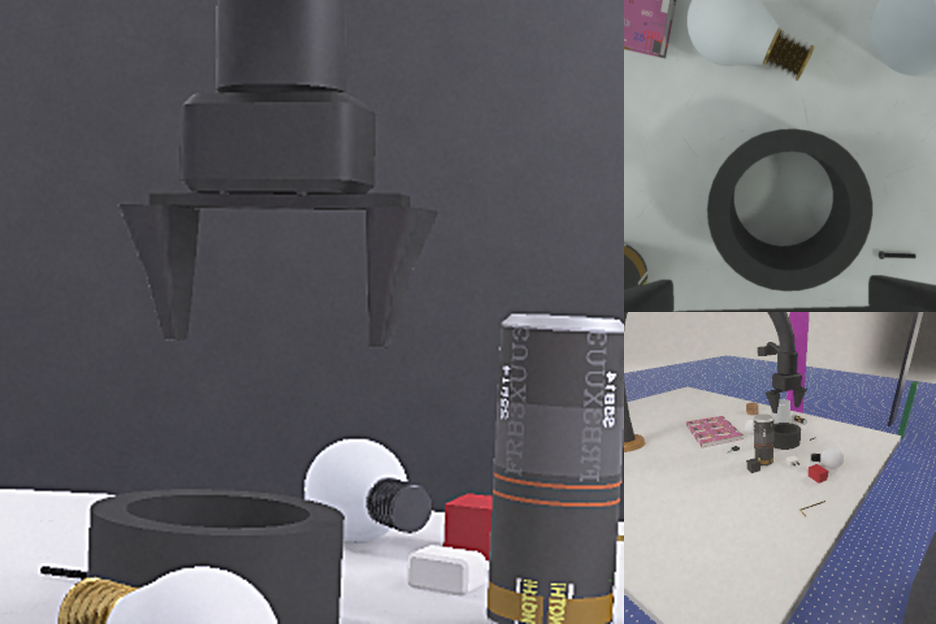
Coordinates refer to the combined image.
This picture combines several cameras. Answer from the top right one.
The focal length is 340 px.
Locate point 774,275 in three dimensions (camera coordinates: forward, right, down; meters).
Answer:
(0.214, -0.003, 0.077)

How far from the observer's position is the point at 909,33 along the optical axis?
0.208 meters

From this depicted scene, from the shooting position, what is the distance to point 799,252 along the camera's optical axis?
0.244 m

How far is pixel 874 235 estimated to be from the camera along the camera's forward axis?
267 mm

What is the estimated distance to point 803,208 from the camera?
0.262m

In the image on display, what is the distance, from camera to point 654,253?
0.255 metres

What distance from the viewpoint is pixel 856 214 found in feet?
0.708

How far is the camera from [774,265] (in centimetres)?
22.0

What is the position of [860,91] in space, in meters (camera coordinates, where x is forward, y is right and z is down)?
(0.260, 0.060, -0.047)

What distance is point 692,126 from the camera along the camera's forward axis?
0.252 meters

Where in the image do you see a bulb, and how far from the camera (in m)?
(741, 30), 0.204 m

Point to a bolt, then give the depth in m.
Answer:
(896, 255), 0.265 m
